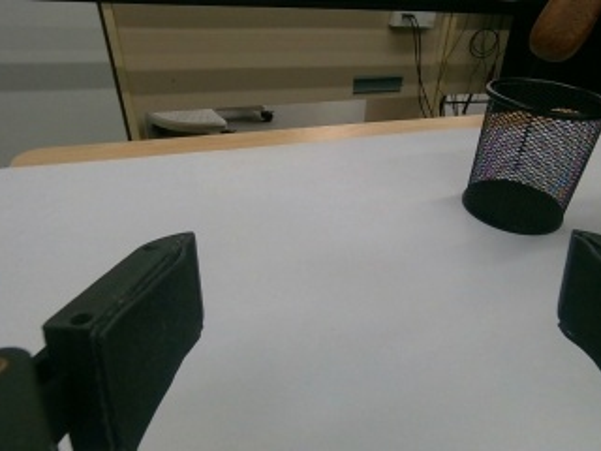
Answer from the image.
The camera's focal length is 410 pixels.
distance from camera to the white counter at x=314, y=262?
27.3cm
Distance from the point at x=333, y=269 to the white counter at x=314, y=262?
1.4cm
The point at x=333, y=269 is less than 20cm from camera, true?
no
